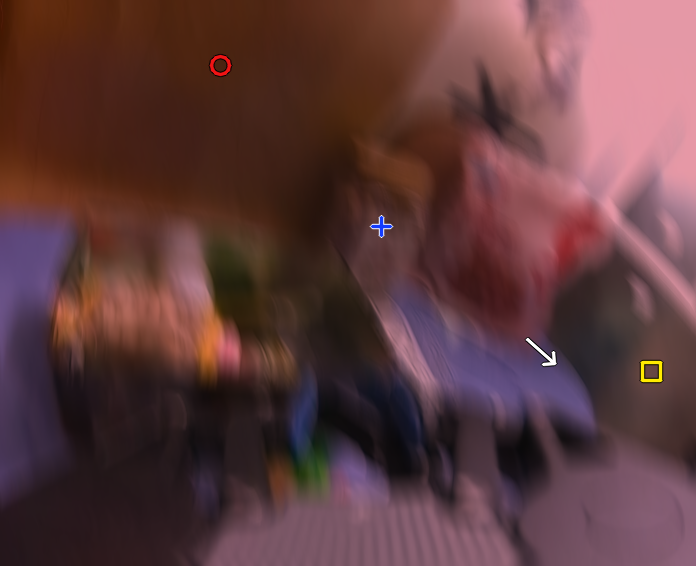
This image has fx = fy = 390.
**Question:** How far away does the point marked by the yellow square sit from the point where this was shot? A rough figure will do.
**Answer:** 19 inches

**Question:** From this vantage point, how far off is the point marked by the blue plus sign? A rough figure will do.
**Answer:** 15 inches

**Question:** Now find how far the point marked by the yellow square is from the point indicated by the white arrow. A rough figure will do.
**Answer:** 7 inches

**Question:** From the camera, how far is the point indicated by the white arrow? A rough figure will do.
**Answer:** 20 inches

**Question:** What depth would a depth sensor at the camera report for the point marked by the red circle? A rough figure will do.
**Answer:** 11 inches

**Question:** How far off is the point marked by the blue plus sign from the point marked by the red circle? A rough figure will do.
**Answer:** 8 inches

